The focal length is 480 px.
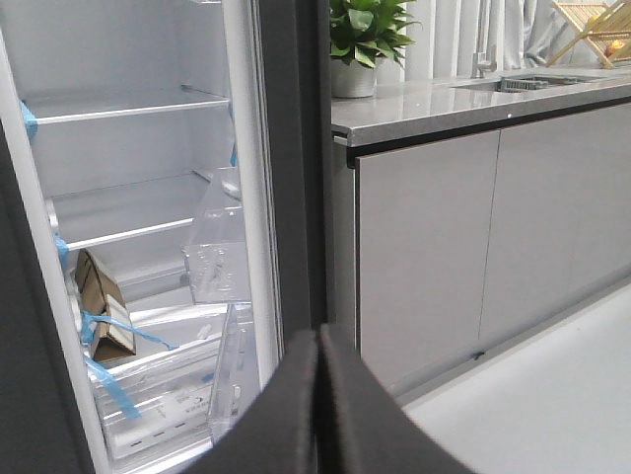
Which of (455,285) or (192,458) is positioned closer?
(192,458)

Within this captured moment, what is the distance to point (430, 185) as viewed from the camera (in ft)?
3.851

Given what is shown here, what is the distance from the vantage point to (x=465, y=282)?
1.371 metres

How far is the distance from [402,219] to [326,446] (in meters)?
1.090

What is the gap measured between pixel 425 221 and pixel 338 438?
45.67 inches

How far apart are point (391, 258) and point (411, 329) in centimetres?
24.3

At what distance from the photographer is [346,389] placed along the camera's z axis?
0.276ft

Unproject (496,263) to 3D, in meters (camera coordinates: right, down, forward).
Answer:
(0.520, 0.107, 1.423)

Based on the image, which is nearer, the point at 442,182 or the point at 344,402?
the point at 344,402

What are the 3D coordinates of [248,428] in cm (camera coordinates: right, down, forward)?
(-1.1, 3.0, 7.3)

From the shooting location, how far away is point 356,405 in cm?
7.9

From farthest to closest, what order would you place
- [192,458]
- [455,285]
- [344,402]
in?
[455,285] → [192,458] → [344,402]

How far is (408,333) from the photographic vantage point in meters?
1.295

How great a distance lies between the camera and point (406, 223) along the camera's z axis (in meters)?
1.168

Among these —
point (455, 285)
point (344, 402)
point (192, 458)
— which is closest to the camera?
point (344, 402)

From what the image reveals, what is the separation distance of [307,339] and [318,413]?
0.016 m

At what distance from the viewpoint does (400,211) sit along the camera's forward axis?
114.5cm

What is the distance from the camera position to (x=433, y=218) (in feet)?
3.983

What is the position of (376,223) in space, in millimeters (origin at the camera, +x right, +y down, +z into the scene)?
(131, -7, 1113)

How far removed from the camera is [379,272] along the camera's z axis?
1.164m

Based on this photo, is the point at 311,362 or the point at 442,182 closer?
the point at 311,362
